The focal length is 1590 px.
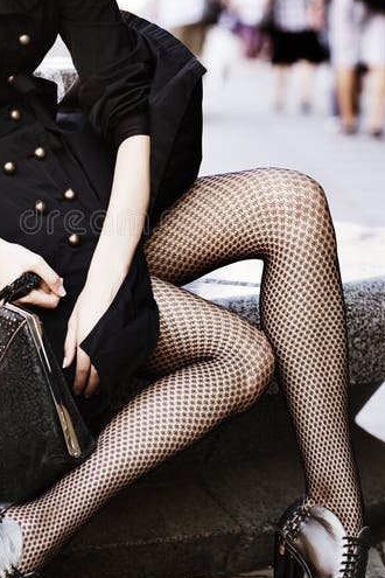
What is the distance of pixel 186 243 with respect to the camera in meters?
3.01

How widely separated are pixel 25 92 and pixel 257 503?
99cm

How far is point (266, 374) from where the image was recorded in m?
2.83

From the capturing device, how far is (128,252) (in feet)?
9.08

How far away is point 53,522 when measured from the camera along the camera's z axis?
104 inches

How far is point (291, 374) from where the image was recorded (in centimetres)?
286

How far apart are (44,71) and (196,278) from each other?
36.4 inches

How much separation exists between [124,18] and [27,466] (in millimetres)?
994

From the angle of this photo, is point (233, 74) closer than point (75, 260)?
No

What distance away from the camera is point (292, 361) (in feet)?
9.38

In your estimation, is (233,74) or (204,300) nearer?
(204,300)

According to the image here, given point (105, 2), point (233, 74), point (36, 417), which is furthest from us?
point (233, 74)

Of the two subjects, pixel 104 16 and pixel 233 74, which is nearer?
pixel 104 16

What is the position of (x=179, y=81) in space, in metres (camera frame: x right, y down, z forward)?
(-0.03, -0.39, 3.01)

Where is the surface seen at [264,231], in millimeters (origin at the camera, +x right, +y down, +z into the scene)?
(131, -104, 2915)

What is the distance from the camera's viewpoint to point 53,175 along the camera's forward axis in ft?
9.47

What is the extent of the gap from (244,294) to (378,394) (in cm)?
180

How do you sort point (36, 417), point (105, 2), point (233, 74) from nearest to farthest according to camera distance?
1. point (36, 417)
2. point (105, 2)
3. point (233, 74)

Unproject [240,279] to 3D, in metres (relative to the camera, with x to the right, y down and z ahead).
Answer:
(0.11, -0.02, 3.50)

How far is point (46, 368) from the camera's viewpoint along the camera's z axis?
99.8 inches

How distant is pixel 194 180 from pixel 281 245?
274 mm

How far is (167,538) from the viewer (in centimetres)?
315

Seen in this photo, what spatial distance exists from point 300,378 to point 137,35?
0.75m
